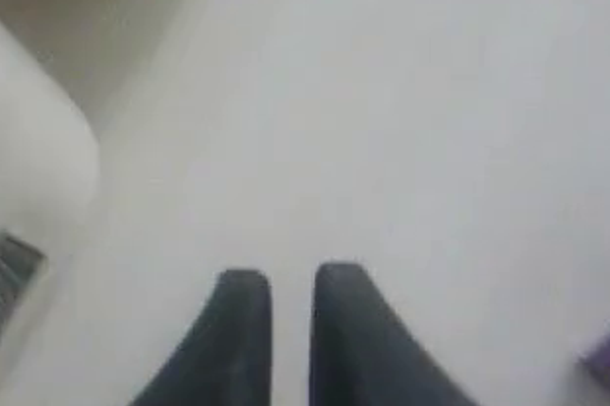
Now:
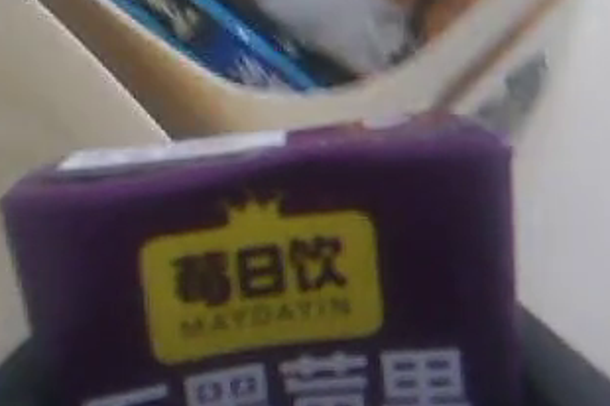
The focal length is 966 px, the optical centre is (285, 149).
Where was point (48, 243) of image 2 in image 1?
moved
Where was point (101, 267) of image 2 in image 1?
moved
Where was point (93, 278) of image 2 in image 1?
moved
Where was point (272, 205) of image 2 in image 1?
out of view
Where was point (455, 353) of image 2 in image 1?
moved
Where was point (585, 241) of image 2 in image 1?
out of view
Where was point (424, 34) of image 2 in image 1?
out of view
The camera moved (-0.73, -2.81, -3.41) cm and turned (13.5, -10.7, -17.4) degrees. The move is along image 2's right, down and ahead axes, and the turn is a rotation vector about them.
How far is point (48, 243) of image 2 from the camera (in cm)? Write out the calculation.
In image 1: it moved, so can't triangulate
Depth by eye ~ 9.0 cm
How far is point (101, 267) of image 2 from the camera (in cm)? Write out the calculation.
In image 1: it moved, so can't triangulate
Depth by eye ~ 9.0 cm
